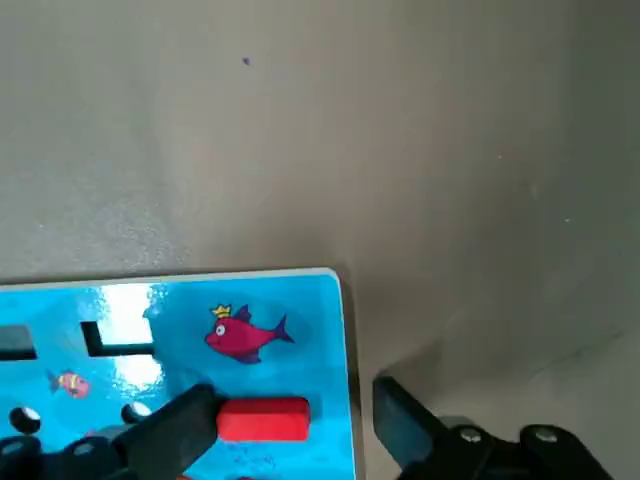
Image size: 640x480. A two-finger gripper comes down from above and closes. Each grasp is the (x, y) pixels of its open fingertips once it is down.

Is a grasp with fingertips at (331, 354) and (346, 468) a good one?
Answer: No

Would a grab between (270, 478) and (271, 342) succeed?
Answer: Yes

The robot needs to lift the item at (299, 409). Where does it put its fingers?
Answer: [[263, 373], [269, 453]]

